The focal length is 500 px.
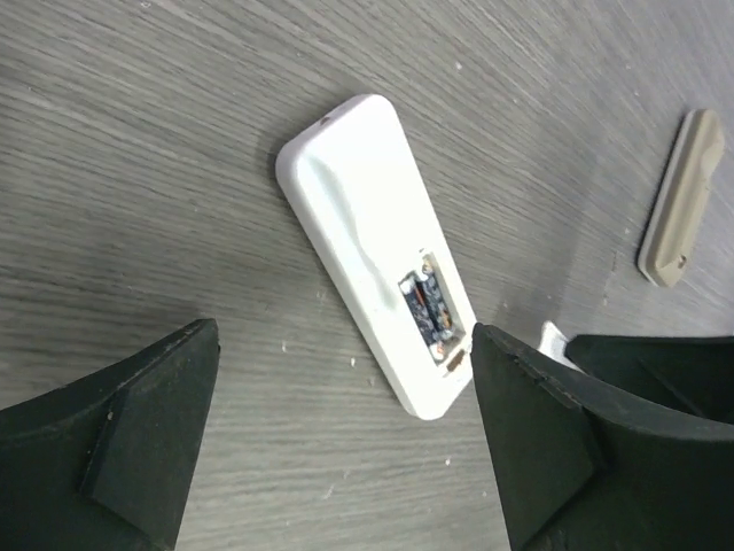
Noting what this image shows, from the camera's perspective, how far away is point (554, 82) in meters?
0.261

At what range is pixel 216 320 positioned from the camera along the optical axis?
157mm

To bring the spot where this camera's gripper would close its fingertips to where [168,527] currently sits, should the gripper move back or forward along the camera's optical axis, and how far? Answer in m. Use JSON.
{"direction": "back", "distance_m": 0.040}

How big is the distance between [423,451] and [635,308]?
240 mm

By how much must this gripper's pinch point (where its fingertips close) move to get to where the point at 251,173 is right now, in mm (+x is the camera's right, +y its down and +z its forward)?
(-29, -51, 8)

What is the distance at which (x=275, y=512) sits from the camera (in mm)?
186

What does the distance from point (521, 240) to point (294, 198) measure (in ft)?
0.489

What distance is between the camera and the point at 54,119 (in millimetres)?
120

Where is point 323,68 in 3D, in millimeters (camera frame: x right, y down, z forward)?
(-15, -70, 168)

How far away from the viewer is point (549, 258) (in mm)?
288

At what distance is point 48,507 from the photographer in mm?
65

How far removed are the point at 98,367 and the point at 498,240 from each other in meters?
0.187

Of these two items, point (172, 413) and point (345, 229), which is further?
point (345, 229)

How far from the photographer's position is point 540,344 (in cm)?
29.6

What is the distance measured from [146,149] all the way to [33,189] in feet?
0.098

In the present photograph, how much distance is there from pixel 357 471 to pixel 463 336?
7.3cm

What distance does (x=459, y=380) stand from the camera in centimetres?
21.6

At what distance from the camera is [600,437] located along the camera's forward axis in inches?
2.95

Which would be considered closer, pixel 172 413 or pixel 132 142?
pixel 172 413

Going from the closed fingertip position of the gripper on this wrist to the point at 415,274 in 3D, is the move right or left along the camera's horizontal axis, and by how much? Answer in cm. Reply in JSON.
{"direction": "right", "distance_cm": 2.6}

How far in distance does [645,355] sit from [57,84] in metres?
0.266

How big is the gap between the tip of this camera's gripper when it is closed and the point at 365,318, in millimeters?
34

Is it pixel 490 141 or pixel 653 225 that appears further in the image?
pixel 653 225

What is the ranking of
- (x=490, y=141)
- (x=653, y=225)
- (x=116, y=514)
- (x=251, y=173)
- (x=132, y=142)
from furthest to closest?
1. (x=653, y=225)
2. (x=490, y=141)
3. (x=251, y=173)
4. (x=132, y=142)
5. (x=116, y=514)

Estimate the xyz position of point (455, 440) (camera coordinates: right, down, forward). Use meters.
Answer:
(0.046, 0.085, 0.256)

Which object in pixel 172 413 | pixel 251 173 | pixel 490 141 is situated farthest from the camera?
pixel 490 141

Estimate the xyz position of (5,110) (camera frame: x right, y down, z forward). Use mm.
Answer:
(-85, -39, 113)
